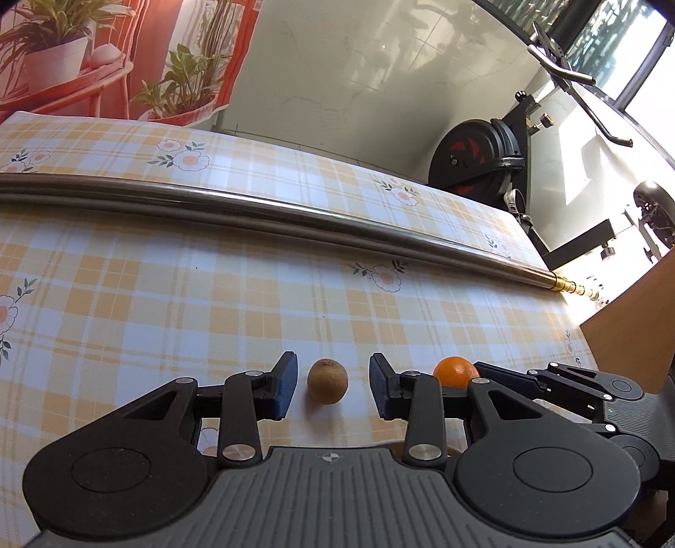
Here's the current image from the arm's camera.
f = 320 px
Is the exercise bike at pixel (484,160) at a shallower depth than the spot at pixel (484,243)? (Y/N)
Answer:
N
Depth of the brown kiwi at pixel (328,380) from the viewer? A rough figure will do. Write numbers in words.
Answer:
seven inches
How far from the camera would you say the spot at pixel (542,231) is? A rough figure will do. Write numbers in words.
Answer:
forty-two inches
Estimate depth: the spot at pixel (504,103). A rough figure will do. Write numbers in words.
Answer:
forty-seven inches
Estimate how far the spot at pixel (484,243) lies from the spot at pixel (542,231) in the physical scene. A rough figure will do. Write numbers in words.
Answer:
thirty-six inches
